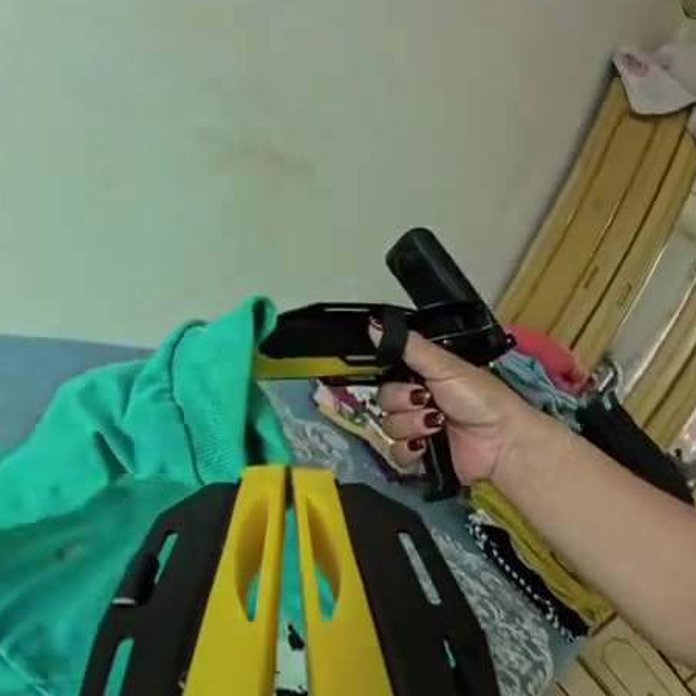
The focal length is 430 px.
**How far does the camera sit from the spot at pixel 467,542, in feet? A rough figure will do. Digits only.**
4

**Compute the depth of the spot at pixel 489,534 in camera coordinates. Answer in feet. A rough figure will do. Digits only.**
4

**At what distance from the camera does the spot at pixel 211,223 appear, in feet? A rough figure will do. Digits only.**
5

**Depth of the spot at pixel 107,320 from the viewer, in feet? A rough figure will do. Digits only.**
4

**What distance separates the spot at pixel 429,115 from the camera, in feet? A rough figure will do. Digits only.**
6

